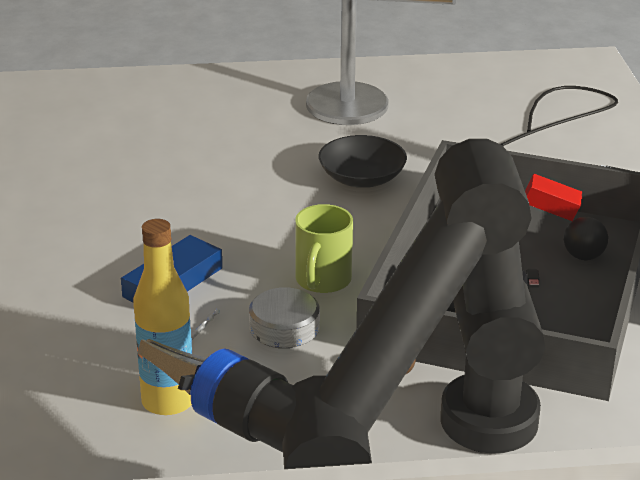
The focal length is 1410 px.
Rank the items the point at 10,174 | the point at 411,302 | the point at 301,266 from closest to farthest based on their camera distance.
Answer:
the point at 411,302, the point at 301,266, the point at 10,174

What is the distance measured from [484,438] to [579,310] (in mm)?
301

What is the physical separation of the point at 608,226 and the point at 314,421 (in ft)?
2.410

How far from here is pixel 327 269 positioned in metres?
1.752

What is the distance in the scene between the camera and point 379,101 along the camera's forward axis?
85.81 inches

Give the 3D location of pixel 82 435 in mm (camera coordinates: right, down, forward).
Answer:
(-260, 214, 1541)

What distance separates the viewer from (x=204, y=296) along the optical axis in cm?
176.3

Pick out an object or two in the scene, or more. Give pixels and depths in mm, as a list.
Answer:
- ball [585,238]: 1795 mm

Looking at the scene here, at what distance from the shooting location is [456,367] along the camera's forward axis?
1639 millimetres

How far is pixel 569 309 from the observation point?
5.704 feet

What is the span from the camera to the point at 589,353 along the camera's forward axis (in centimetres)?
156.9

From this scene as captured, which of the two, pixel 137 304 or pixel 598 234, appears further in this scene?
pixel 598 234

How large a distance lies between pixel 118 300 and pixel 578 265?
591mm

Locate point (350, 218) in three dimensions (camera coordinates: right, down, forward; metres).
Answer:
(0.038, -0.027, 1.756)

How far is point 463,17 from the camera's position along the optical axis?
169.35 inches

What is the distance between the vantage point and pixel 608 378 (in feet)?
5.178

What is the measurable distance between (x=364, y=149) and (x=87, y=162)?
0.403 meters

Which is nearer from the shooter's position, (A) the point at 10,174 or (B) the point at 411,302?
(B) the point at 411,302
